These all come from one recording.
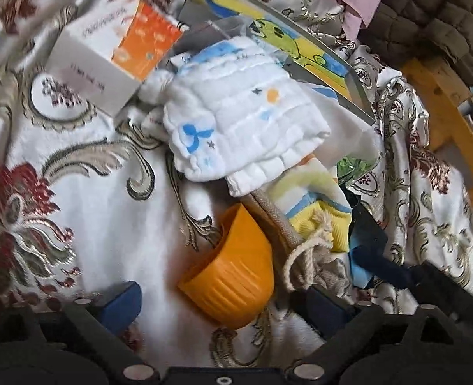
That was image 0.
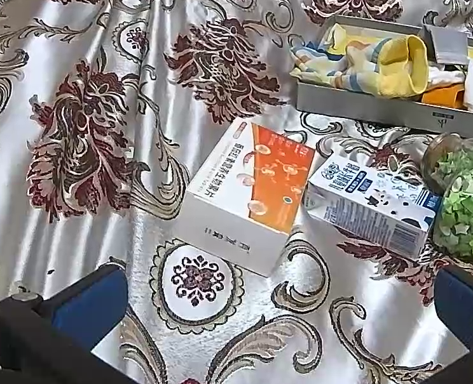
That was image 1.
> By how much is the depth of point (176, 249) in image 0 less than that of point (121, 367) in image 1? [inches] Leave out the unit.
3.4
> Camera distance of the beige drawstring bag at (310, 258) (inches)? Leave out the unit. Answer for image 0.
7.5
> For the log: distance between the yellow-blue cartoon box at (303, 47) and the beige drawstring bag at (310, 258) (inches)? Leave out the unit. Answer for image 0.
20.6
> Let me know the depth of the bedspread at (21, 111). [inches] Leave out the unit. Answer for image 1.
14.3
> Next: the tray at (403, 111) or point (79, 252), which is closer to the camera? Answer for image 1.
point (79, 252)
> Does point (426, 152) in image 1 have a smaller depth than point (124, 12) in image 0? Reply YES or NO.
NO
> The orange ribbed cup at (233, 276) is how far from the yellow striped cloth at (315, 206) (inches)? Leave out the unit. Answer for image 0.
4.4
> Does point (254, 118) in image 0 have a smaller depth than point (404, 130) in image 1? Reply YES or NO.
YES
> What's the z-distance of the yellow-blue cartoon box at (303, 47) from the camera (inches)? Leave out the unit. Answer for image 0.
22.0
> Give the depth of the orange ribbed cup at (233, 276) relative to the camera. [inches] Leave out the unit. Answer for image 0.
5.9
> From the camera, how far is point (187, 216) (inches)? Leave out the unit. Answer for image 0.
7.7
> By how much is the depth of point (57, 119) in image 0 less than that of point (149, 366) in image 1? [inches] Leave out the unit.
4.3
